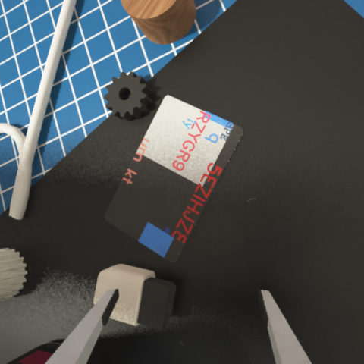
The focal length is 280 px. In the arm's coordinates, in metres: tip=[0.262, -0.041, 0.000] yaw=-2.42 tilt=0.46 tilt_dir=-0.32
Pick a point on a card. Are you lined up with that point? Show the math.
Card: at (172, 176)
Going straight down, the gripper lands at: (198, 283)
Gap right in the image ≈ -0.017 m
Gap up in the image ≈ 0.060 m
Image right, in the arm's axes = (cos(yaw), sin(yaw)) = (cos(-2.42), sin(-2.42)) = (-0.751, -0.661)
Image up, in the arm's axes = (-sin(yaw), cos(yaw)) = (0.661, -0.751)
Move = gap right × image right + gap up × image up = -0.017 × (-0.751, -0.661) + 0.060 × (0.661, -0.751) = (0.052, -0.034) m
Target = tip + move = (0.262, -0.041) + (0.052, -0.034) = (0.314, -0.075) m
Length of the move = √(0.052² + (-0.034)²) = 0.062 m
Lined up (within 0.02 m)? 0.062 ≥ 0.02, so no
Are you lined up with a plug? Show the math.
Plug: at (137, 296)
Going straight down, the gripper lands at: (198, 283)
Gap right in the image ≈ -0.027 m
Gap up in the image ≈ -0.004 m
Image right, in the arm's axes = (cos(yaw), sin(yaw)) = (cos(-2.42), sin(-2.42)) = (-0.751, -0.661)
Image up, in the arm's axes = (-sin(yaw), cos(yaw)) = (0.661, -0.751)
Move = gap right × image right + gap up × image up = -0.027 × (-0.751, -0.661) + (-0.004) × (0.661, -0.751) = (0.018, 0.021) m
Target = tip + move = (0.262, -0.041) + (0.018, 0.021) = (0.280, -0.020) m
Length of the move = √(0.018² + 0.021²) = 0.028 m
Lined up (within 0.02 m)? 0.028 ≥ 0.02, so no
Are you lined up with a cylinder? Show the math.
Cylinder: at (162, 18)
Going straight down, the gripper lands at: (198, 283)
Gap right in the image ≈ -0.017 m
Gap up in the image ≈ 0.146 m
Image right, in the arm's axes = (cos(yaw), sin(yaw)) = (cos(-2.42), sin(-2.42)) = (-0.751, -0.661)
Image up, in the arm's axes = (-sin(yaw), cos(yaw)) = (0.661, -0.751)
Move = gap right × image right + gap up × image up = -0.017 × (-0.751, -0.661) + 0.146 × (0.661, -0.751) = (0.109, -0.098) m
Target = tip + move = (0.262, -0.041) + (0.109, -0.098) = (0.371, -0.139) m
Length of the move = √(0.109² + (-0.098)²) = 0.147 m
Lined up (within 0.02 m)? 0.147 ≥ 0.02, so no
